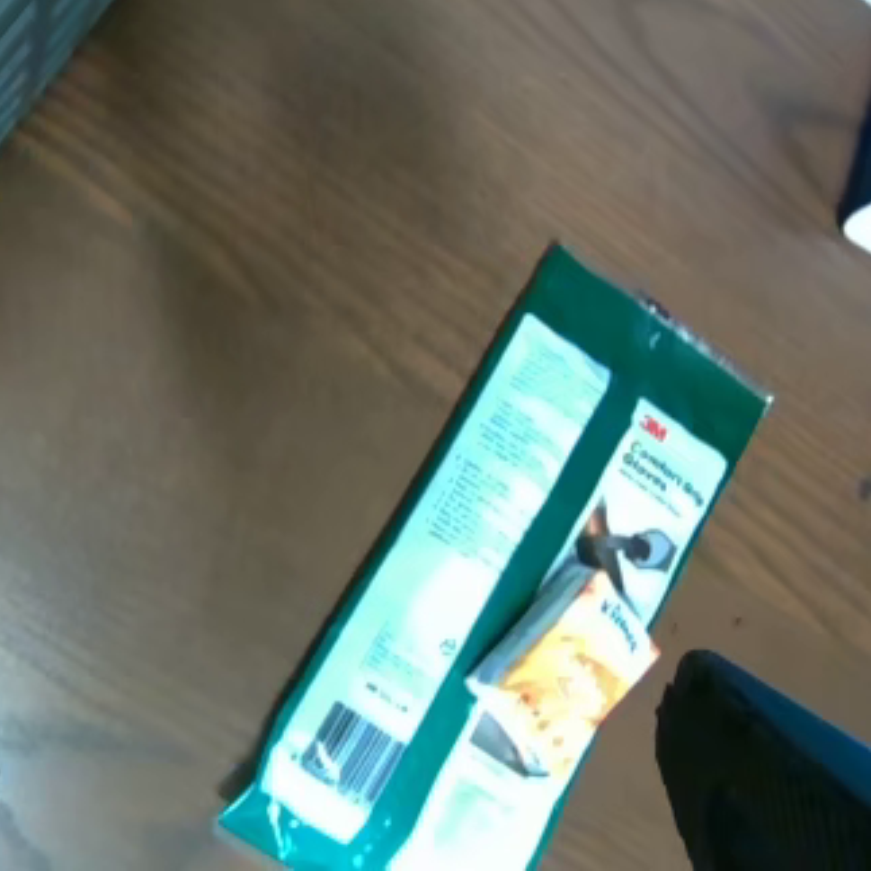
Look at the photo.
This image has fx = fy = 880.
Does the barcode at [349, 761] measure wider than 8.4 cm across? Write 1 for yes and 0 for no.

0

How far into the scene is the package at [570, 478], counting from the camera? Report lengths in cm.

40.4 cm

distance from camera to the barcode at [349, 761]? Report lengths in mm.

360 mm

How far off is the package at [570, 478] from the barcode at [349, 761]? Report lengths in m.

0.159 m

